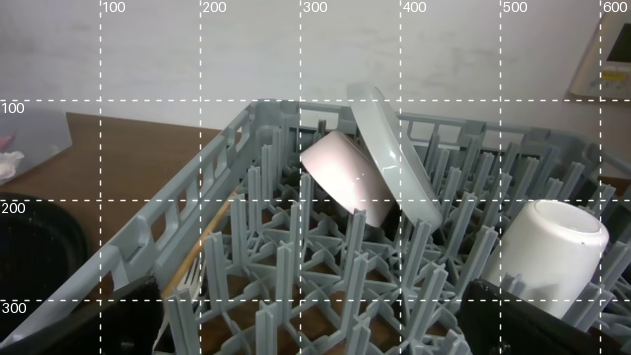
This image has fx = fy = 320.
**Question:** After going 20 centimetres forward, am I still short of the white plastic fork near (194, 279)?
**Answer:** no

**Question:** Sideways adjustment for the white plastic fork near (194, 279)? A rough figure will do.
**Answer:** 10 centimetres to the left or so.

